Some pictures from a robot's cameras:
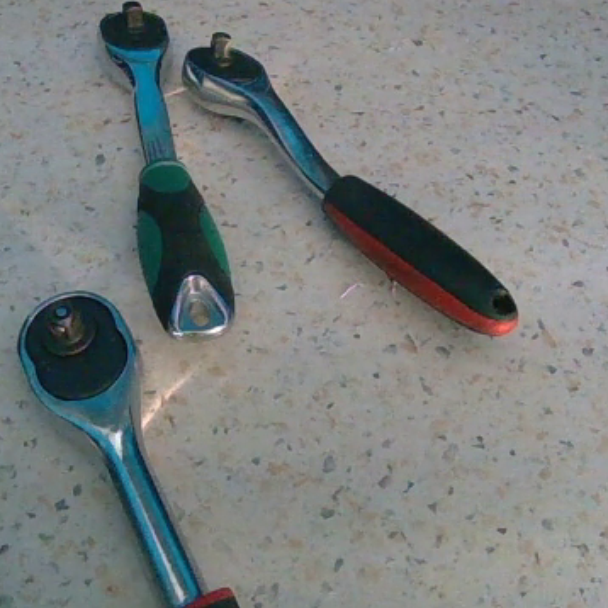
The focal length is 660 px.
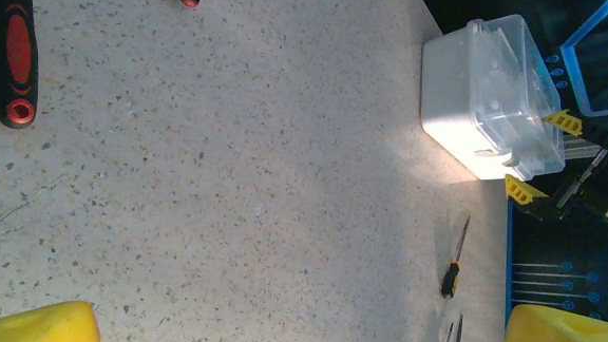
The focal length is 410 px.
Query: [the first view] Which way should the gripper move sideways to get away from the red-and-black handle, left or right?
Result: Left.
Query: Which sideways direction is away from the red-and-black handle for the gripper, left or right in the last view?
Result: Right.
